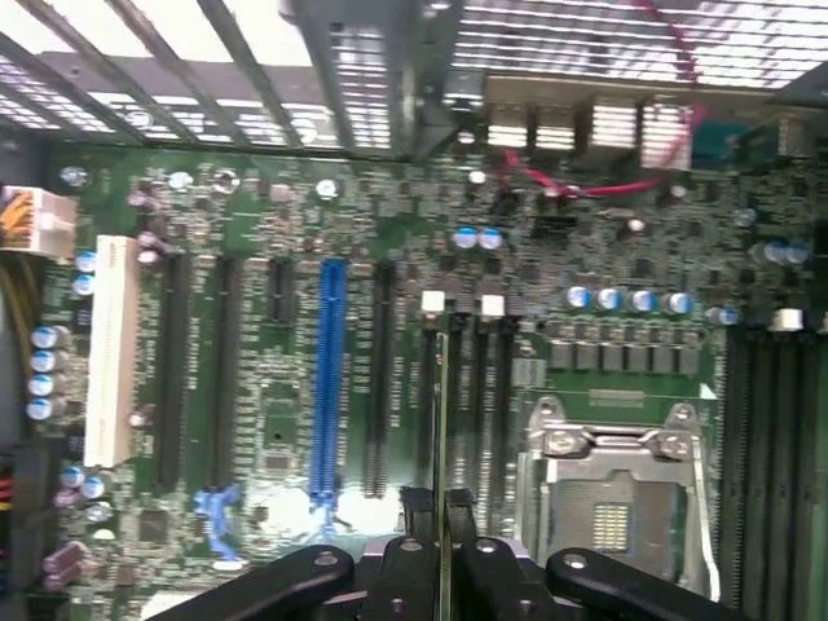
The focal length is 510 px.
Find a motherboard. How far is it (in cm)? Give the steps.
Pixel: (349, 335)
Edge pixels: (30, 383), (725, 390)
Size in pixels = √((725 − 30)² + (390 − 383)²) = 695 px
Physical size ≈ 27.4 cm
Distance = focal length × physical size ÷ size in pixels = 510 × 27.4 ÷ 695 = 20.1 cm
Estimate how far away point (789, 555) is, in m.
0.206
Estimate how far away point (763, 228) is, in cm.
20.9
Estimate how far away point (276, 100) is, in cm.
15.5
